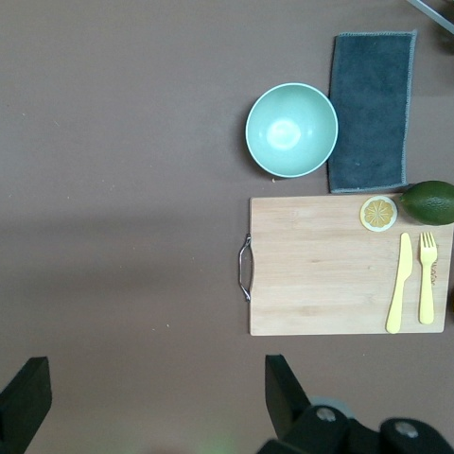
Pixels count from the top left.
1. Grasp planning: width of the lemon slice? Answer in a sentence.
The physical width of the lemon slice comes out to 0.057 m.
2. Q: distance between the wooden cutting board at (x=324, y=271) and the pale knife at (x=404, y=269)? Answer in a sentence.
A string stretched from the wooden cutting board at (x=324, y=271) to the pale knife at (x=404, y=269) would measure 0.131 m.
